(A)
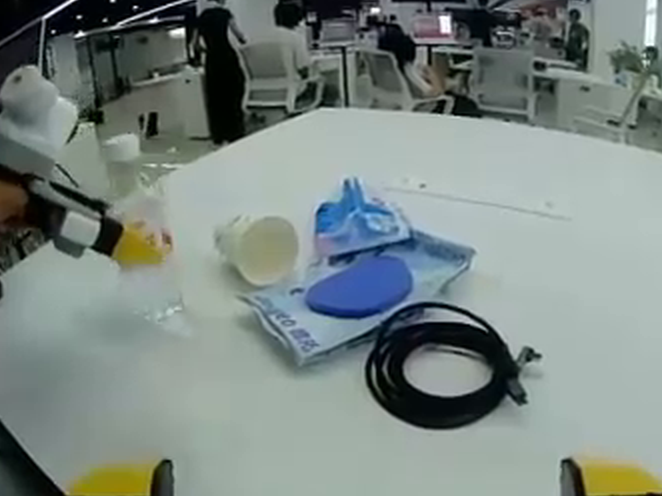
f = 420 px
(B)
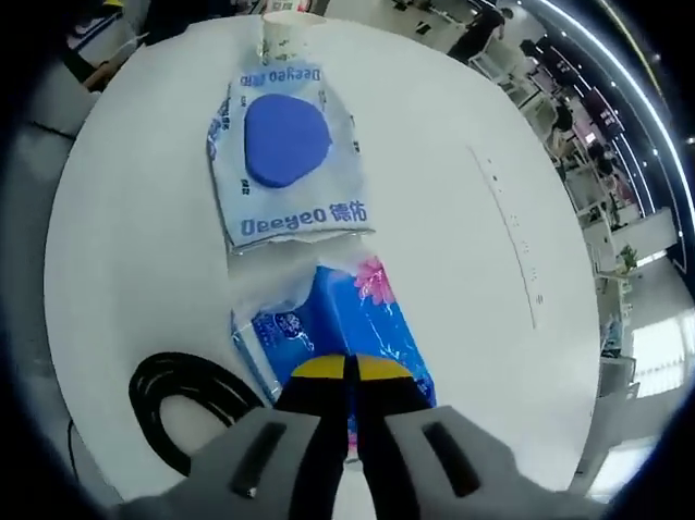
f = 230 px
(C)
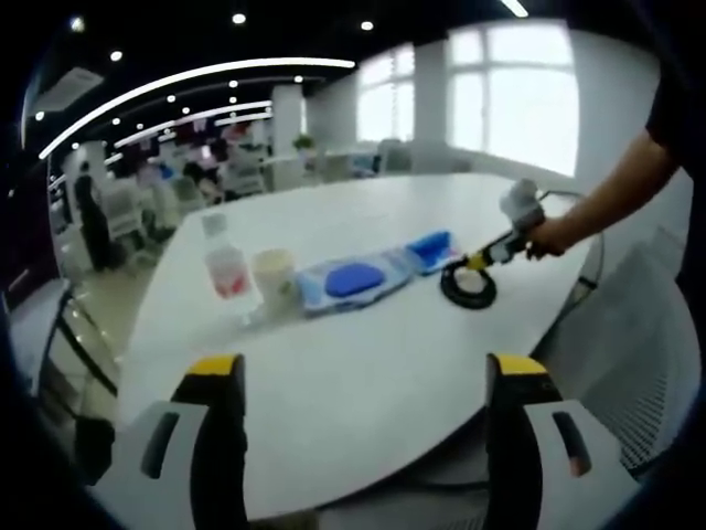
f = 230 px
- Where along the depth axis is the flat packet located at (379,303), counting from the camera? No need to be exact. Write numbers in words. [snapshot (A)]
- three hundred sixty-four millimetres
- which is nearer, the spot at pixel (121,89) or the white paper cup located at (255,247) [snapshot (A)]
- the white paper cup located at (255,247)
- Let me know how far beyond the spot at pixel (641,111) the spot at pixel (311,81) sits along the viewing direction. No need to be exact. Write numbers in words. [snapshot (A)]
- eight hundred five millimetres
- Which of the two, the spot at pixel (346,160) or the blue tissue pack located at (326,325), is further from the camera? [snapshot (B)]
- the spot at pixel (346,160)
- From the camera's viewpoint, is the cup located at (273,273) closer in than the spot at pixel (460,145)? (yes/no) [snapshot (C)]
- yes
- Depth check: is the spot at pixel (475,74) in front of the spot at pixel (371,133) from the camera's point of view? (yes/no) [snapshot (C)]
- yes
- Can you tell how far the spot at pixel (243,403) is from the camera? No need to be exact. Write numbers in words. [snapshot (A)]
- two hundred ninety-three millimetres
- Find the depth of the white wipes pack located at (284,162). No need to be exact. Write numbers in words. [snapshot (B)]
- one hundred sixty-two millimetres
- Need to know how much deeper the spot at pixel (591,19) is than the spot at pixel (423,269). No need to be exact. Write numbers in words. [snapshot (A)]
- three thousand seven hundred thirty-three millimetres
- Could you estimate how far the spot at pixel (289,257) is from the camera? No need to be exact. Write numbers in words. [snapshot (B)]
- one hundred fifty-six millimetres
